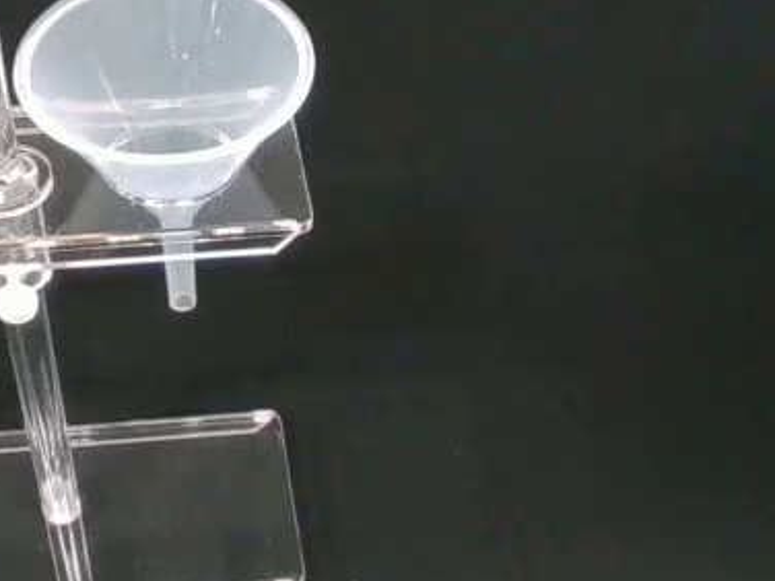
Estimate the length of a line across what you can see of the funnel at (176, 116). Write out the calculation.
Actual span ≈ 7.7 cm
Edges: (99, 174), (300, 23)
Span in pixels = √((300 − 99)² + (174 − 23)²) = 251 px
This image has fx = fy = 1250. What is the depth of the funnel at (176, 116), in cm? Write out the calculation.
Depth = focal length × actual span / span in pixels = 1250 × 7.7 / 251 = 38.3 cm
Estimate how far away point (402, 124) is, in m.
0.735
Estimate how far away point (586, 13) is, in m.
0.813
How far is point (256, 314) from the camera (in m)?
0.627
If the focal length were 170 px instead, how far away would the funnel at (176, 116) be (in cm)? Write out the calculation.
Depth = focal length × actual span / span in pixels = 170 × 7.7 / 251 = 5.2 cm
